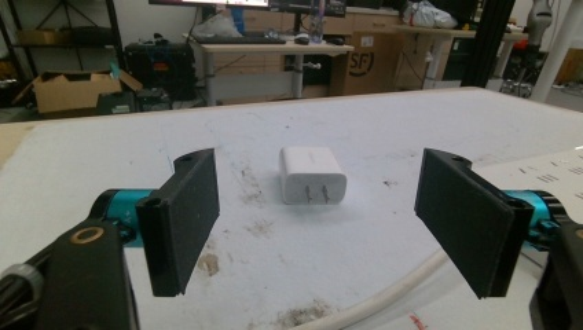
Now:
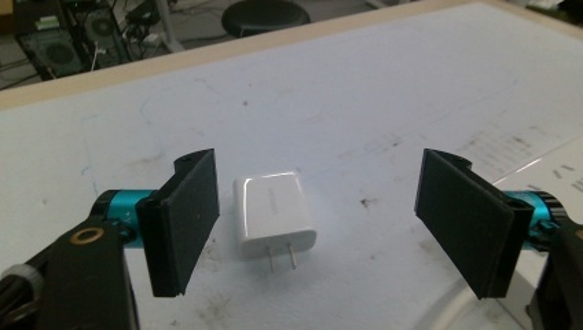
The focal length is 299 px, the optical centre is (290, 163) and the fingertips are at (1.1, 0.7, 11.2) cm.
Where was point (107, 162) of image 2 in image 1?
[179, 147]
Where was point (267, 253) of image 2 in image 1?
[306, 196]
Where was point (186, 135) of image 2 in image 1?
[240, 139]
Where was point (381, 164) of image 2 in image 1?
[400, 165]
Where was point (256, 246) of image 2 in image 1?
[297, 185]
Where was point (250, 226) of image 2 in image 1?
[294, 167]
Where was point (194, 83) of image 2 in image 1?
[247, 114]
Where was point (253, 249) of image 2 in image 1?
[294, 189]
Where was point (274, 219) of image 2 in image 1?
[312, 165]
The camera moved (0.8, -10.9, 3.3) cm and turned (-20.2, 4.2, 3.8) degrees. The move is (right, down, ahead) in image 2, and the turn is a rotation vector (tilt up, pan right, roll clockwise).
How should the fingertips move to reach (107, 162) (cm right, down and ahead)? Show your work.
Match in image 1: (179, 147)
Lens distortion: small
With the camera's turn undone = (179, 147) rotated by (20.2, -4.2, -3.8) degrees = (138, 42)
Parallax in y = 42 − 162 = -120 px
Pixels from centre = 42 − 163 = -121 px
Depth = (focal length × move down − pixels from centre × move ahead) ÷ parallax = (299 × (-10.9) − (-121) × 3.3) ÷ (-120) = (-3259.1 − (-399.3)) ÷ (-120) = -2859.8 ÷ (-120) = 23.8 cm
Right of the camera = (x − centre x) × depth ÷ focal length = (107 − 290) × 23.8 ÷ 299 = -14.6 cm
Down from the camera = (y − centre y) × depth ÷ focal length = (162 − 163) × 23.8 ÷ 299 = -0.1 cm
Offset = (right, down, depth) − fingertips = (-14.6, -0.1, 23.8) − (1.1, 0.7, 11.2) = (-15.7, -0.8, 12.6) cm
Between the fingers? no
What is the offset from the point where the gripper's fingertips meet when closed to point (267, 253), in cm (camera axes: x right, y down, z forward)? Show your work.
Match in image 1: (306, 196)
Lens distortion: small
With the camera's turn undone = (306, 196) rotated by (20.2, -4.2, -3.8) degrees = (283, 89)
Parallax in y = 89 − 253 = -164 px
Pixels from centre = 89 − 163 = -74 px
Depth = (focal length × move down − pixels from centre × move ahead) ÷ parallax = (299 × (-10.9) − (-74) × 3.3) ÷ (-164) = (-3259.1 − (-244.2)) ÷ (-164) = -3014.9 ÷ (-164) = 18.4 cm
Right of the camera = (x − centre x) × depth ÷ focal length = (267 − 290) × 18.4 ÷ 299 = -1.4 cm
Down from the camera = (y − centre y) × depth ÷ focal length = (253 − 163) × 18.4 ÷ 299 = 5.5 cm
Offset = (right, down, depth) − fingertips = (-1.4, 5.5, 18.4) − (1.1, 0.7, 11.2) = (-2.5, 4.8, 7.2) cm
Between the fingers? no
